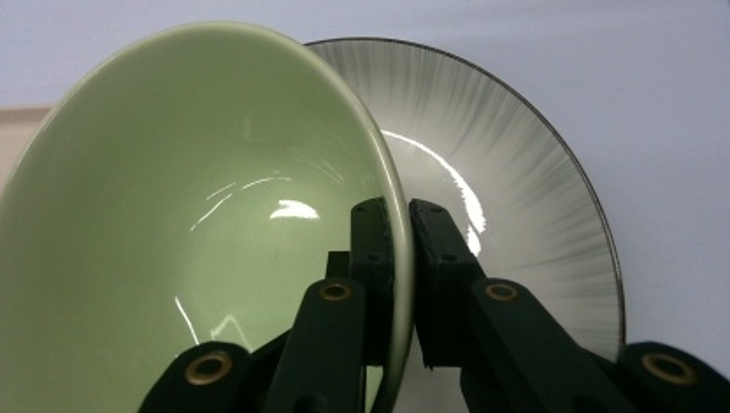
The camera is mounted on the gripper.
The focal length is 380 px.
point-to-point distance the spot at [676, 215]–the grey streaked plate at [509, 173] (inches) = 2.1
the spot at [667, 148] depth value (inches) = 4.9
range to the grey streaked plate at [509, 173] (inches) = 4.8
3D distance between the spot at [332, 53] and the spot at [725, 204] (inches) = 5.4
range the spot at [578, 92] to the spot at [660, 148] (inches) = 1.3
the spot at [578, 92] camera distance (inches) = 5.5
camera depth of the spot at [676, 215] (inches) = 4.7
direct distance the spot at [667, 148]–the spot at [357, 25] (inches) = 5.2
